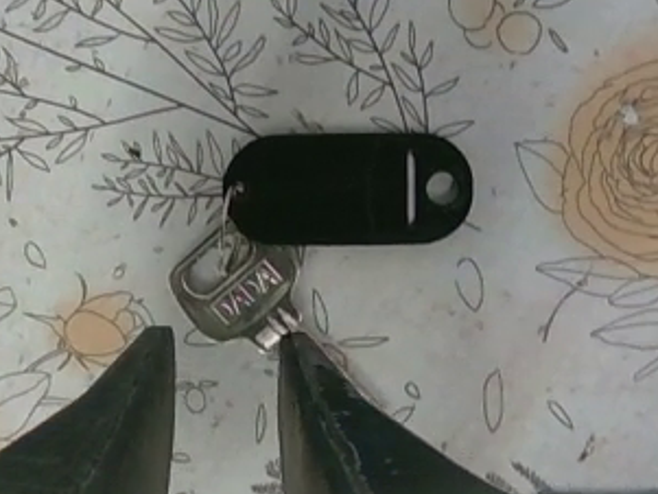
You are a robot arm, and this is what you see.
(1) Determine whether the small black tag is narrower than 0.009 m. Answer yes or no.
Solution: no
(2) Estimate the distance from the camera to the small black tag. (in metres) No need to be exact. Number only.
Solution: 0.17
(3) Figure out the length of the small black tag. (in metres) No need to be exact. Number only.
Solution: 0.05
